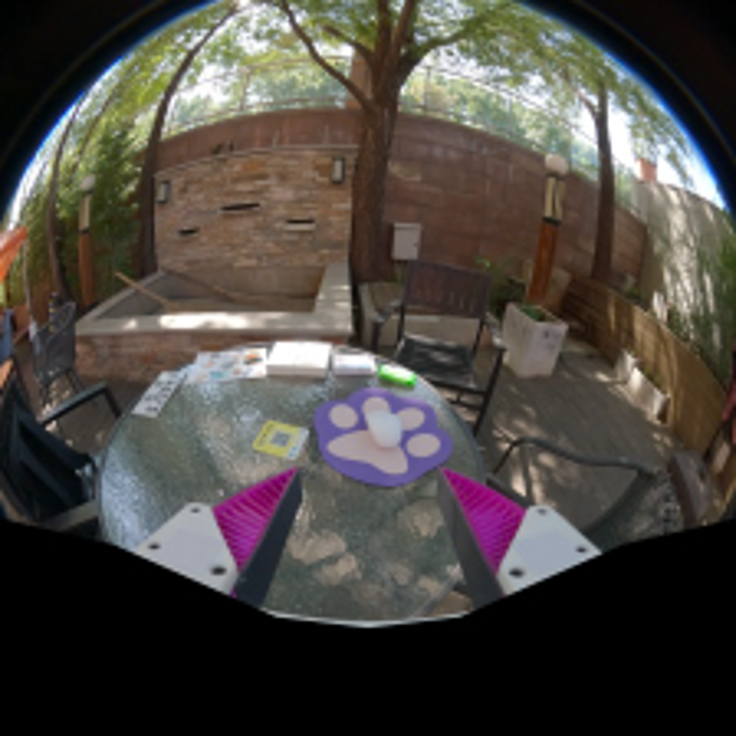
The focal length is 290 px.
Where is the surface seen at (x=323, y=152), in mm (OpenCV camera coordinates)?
(-480, -2294, 2412)

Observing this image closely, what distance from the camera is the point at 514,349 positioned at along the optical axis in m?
2.239

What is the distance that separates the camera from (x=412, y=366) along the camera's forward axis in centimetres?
140.1

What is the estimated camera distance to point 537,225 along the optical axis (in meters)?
3.134

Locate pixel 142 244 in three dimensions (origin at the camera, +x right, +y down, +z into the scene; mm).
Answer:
(-2962, -1606, 2588)

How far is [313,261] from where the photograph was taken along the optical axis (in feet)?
10.080

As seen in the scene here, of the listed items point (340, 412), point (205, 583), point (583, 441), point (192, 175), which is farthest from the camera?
point (192, 175)

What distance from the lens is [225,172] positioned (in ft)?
7.804

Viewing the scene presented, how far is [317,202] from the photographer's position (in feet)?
8.992

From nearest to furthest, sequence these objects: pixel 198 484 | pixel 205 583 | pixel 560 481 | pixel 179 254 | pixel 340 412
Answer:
pixel 205 583
pixel 198 484
pixel 340 412
pixel 560 481
pixel 179 254

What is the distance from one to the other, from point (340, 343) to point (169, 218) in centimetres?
305.4

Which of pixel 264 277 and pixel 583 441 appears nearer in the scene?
pixel 583 441

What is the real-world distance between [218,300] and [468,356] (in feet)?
9.268

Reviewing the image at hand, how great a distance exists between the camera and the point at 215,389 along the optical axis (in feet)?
2.002

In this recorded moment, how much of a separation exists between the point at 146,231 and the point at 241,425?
3.761m

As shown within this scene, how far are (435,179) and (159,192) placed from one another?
3442mm

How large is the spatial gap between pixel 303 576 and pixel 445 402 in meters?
0.479

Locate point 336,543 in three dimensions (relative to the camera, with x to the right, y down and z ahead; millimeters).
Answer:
(-45, 249, 348)

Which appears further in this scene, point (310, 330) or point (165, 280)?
point (165, 280)

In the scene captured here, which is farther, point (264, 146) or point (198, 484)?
point (264, 146)

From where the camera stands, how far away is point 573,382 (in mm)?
2210

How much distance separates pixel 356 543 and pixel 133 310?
128.05 inches

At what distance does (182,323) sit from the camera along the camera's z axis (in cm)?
151.2
